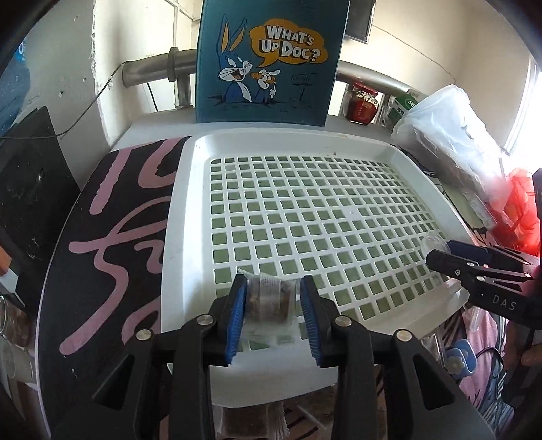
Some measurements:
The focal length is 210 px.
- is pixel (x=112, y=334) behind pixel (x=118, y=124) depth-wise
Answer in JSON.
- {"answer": false}
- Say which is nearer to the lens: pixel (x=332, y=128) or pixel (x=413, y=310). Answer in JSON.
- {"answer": "pixel (x=413, y=310)"}
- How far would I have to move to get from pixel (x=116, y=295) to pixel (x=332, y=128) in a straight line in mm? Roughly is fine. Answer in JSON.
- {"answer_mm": 439}
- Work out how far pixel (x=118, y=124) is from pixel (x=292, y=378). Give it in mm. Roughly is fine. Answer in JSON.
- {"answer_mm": 476}
